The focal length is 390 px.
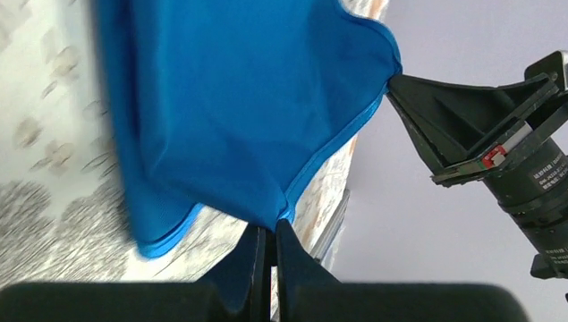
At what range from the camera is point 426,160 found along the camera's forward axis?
0.31 m

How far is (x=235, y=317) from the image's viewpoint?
0.04 meters

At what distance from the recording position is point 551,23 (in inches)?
22.69

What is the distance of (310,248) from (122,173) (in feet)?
1.56

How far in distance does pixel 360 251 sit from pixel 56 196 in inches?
32.55

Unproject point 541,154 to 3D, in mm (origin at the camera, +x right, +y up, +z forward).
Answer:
(185, 5, 277)

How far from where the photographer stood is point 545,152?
0.28 m

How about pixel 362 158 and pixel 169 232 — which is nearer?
pixel 169 232

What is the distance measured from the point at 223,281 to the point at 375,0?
482 millimetres

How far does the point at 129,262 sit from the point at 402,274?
0.80 metres

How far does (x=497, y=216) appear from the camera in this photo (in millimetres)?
723

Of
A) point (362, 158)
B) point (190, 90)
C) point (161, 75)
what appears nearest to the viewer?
point (161, 75)

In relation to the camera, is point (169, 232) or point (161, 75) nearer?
point (161, 75)

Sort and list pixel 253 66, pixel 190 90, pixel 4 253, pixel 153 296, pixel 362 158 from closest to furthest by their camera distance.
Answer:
pixel 153 296 < pixel 4 253 < pixel 190 90 < pixel 253 66 < pixel 362 158

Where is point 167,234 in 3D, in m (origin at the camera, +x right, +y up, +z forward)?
(-0.053, -0.034, 0.174)

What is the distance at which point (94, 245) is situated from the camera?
14.2cm

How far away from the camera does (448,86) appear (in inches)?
11.51

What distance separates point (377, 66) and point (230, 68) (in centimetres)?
13.6

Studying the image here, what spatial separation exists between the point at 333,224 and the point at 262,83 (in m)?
0.56

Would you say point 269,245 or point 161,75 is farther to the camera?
point 161,75

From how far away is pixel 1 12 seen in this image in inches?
3.55

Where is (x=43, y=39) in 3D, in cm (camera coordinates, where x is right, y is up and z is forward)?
(-6.4, 3.2, 10.1)

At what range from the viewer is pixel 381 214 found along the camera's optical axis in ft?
2.70
